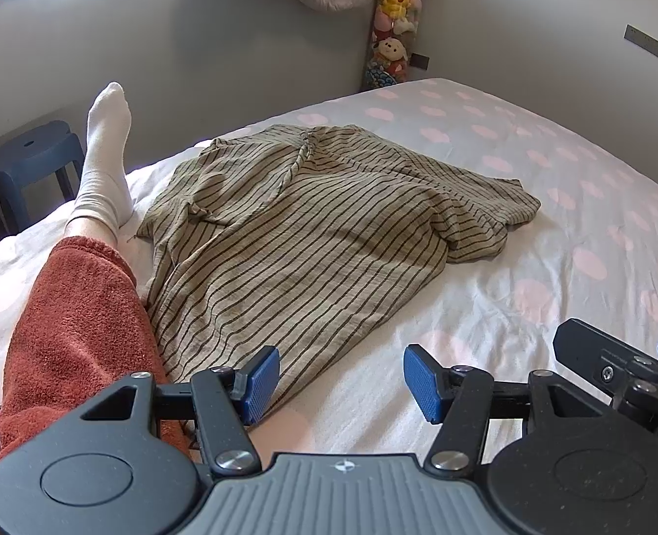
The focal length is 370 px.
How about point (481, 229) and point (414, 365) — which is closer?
point (414, 365)

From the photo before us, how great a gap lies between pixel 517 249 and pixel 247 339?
0.384 metres

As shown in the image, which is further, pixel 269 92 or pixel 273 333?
pixel 269 92

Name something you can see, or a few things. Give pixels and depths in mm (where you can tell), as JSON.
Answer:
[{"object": "white sock", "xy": [104, 159], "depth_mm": 460}, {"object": "blue stool", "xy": [36, 157]}, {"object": "striped shirt", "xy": [303, 253], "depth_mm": 433}, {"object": "bed", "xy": [587, 243], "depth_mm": 522}]

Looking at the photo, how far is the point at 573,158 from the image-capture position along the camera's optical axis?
0.835m

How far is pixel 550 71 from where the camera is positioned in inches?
61.96

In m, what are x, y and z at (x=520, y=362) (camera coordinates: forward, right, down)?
(0.337, 0.198, 0.099)

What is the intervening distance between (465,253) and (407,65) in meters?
1.993

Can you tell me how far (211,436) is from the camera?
73 mm

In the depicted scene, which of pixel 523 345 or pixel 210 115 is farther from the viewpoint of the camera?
pixel 210 115

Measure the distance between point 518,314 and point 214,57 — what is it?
4.889ft

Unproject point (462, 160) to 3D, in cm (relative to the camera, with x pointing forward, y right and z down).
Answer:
(67.2, 26.1, -21.2)

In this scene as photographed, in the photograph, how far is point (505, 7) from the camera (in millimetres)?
1513

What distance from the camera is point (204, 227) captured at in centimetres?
44.5

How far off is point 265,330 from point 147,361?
12.1 centimetres

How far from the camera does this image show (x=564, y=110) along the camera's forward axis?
1.638m

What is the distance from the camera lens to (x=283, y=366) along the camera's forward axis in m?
0.326

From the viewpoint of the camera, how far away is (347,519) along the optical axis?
50 mm
